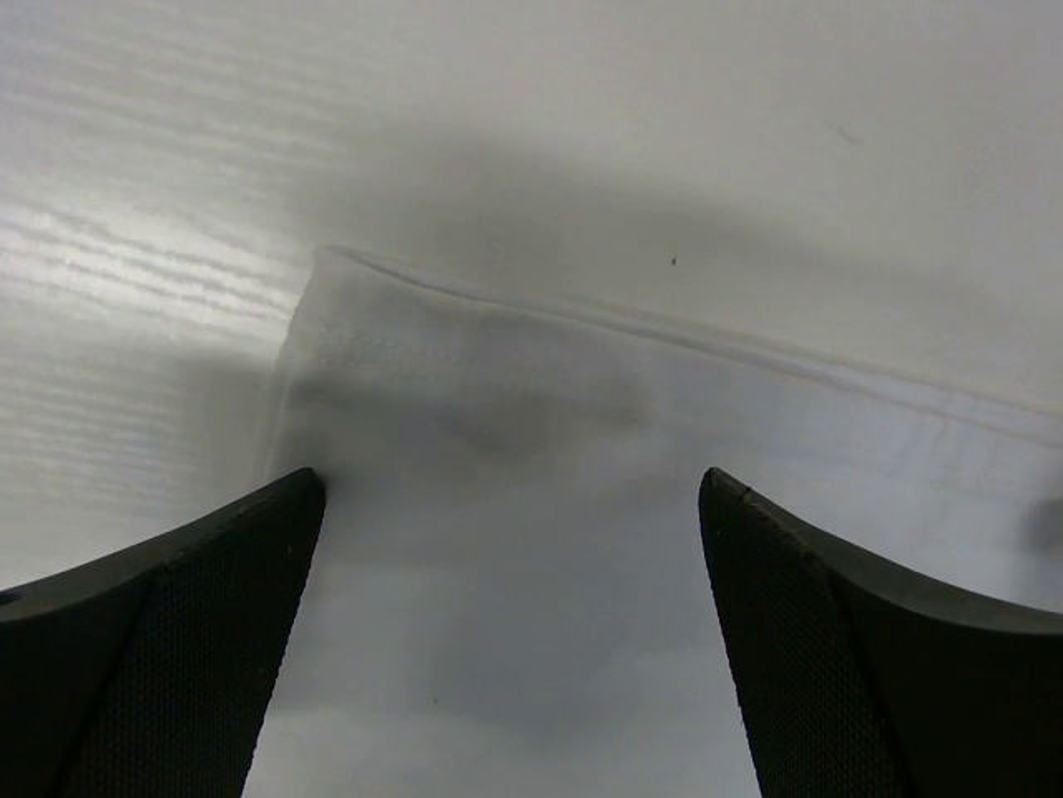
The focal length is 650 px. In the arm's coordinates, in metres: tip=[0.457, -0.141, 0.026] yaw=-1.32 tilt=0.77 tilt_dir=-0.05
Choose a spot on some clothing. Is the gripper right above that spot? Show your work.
Clothing: pixel (499, 399)
Going straight down, the gripper lands at: (492, 464)
Gap right in the image ≈ 0.001 m
Gap up in the image ≈ 0.016 m
Image right, in the arm's axes = (cos(yaw), sin(yaw)) = (cos(-1.32), sin(-1.32)) = (0.248, -0.969)
Image up, in the arm's axes = (-sin(yaw), cos(yaw)) = (0.969, 0.248)
Move = gap right × image right + gap up × image up = 0.001 × (0.248, -0.969) + 0.016 × (0.969, 0.248) = (0.016, 0.003) m
New position = tip + move = (0.457, -0.141) + (0.016, 0.003) = (0.473, -0.138) m
Length of the move = √(0.016² + 0.003²) = 0.016 m
Lined up (within 0.02 m)? 0.016 < 0.02, so yes
